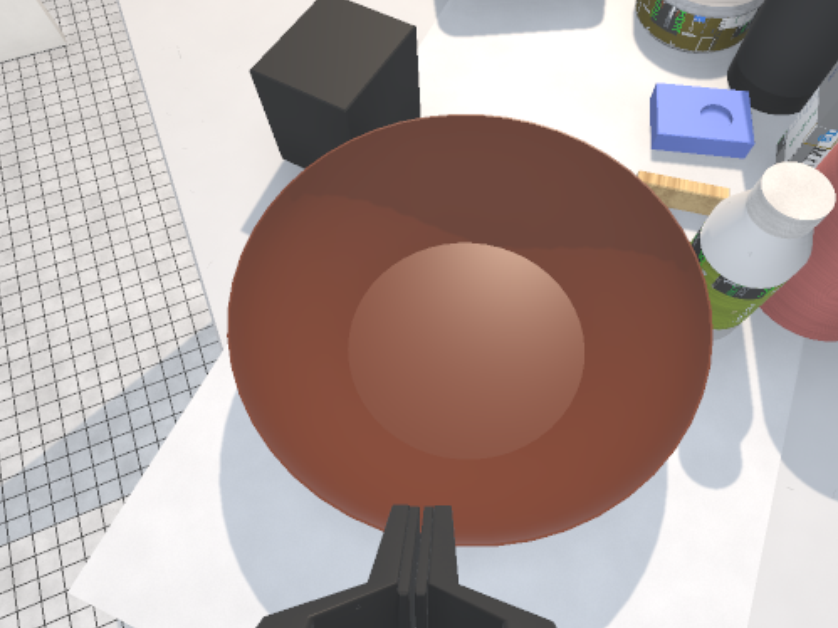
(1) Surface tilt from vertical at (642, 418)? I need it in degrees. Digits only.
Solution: 40
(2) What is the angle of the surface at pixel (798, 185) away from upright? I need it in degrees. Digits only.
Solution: 90
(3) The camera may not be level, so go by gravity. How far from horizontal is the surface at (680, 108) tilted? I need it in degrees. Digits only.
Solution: 0
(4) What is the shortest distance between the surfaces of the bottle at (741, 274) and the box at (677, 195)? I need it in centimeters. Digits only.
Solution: 4.0
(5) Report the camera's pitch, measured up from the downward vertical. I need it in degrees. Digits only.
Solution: 27
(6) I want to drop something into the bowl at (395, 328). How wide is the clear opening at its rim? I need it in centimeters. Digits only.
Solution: 21.7
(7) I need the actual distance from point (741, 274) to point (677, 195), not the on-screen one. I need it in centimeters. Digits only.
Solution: 10.2
